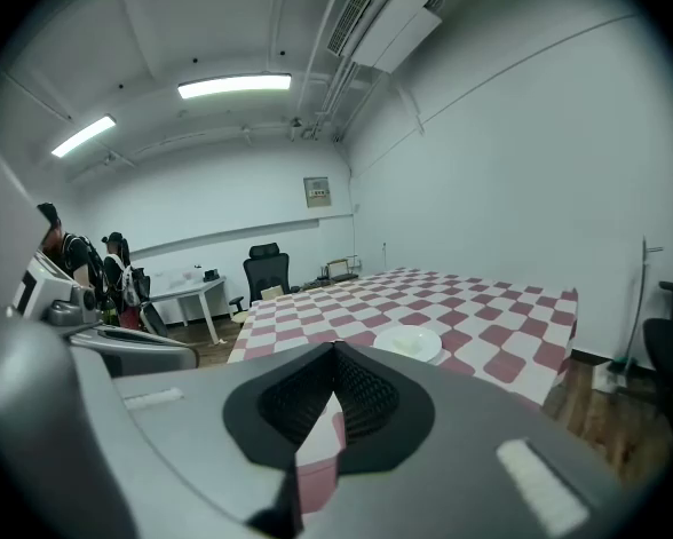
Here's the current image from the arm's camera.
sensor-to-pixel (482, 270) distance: 4.2 feet
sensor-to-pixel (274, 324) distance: 2.0 feet
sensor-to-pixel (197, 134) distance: 5.7 feet
